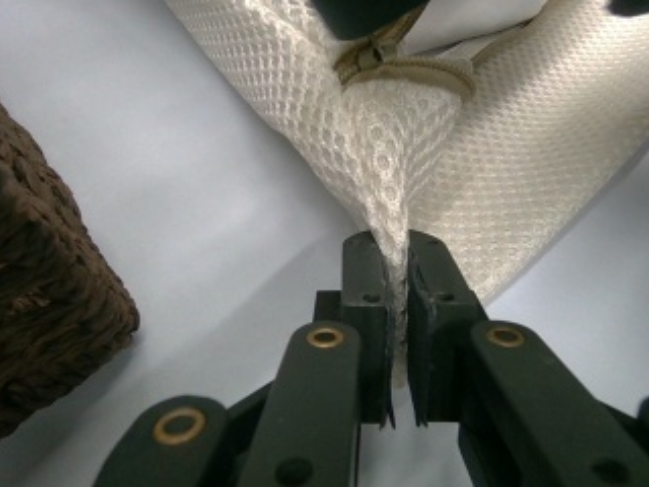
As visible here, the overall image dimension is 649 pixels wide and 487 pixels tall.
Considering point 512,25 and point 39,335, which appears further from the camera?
point 512,25

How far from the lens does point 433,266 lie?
0.265 ft

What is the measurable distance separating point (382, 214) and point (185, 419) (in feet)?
0.173

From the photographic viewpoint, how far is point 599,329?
0.360 ft

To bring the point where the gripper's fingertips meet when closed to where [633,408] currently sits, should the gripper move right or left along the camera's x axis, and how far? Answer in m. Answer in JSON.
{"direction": "right", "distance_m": 0.058}

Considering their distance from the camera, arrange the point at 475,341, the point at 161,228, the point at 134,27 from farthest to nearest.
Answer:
1. the point at 134,27
2. the point at 161,228
3. the point at 475,341

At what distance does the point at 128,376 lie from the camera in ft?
0.322

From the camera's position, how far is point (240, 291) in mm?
110

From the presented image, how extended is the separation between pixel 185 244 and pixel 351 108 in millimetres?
55

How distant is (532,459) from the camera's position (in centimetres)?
4.8

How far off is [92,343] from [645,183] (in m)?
0.160

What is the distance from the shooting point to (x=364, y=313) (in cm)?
6.8

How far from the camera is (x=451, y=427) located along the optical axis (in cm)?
9.5

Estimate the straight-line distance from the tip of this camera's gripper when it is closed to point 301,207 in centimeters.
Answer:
3.0

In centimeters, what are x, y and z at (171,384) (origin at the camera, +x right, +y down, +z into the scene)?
(-3.3, 3.1, 9.8)

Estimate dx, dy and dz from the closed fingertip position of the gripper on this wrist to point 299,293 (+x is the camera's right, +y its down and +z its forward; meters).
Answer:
(-0.021, 0.005, -0.002)

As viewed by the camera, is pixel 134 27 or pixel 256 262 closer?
pixel 256 262

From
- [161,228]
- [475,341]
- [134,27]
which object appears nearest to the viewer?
[475,341]

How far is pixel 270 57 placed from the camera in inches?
4.12

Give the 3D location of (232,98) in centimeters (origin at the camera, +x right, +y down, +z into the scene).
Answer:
(-3.0, -4.7, 14.3)

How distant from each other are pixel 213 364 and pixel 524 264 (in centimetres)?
7.8

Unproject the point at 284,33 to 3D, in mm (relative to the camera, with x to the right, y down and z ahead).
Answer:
(-9, -48, 102)

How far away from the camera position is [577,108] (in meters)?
0.139

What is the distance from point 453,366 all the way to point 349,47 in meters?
0.073

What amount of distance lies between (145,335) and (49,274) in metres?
0.036

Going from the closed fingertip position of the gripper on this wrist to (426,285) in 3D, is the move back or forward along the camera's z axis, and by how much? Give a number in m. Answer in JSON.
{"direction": "back", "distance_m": 0.038}

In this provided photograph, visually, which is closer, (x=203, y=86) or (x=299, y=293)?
(x=299, y=293)
